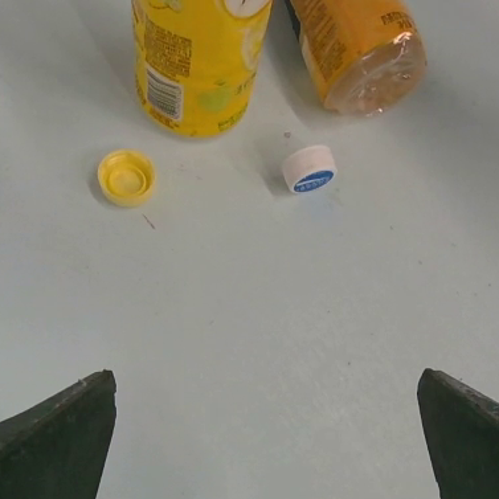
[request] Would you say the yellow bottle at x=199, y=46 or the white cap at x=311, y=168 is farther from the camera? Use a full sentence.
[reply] In terms of distance to the camera, between the yellow bottle at x=199, y=46 and the white cap at x=311, y=168 the larger belongs to the white cap.
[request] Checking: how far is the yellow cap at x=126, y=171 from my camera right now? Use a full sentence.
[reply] Relative to the camera, the yellow cap at x=126, y=171 sits at a depth of 28.8 cm.
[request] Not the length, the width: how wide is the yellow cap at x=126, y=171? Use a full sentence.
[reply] The yellow cap at x=126, y=171 is roughly 3.0 cm across.
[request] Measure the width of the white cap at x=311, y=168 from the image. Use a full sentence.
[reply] A grasp on the white cap at x=311, y=168 requires a jaw opening of about 2.9 cm.
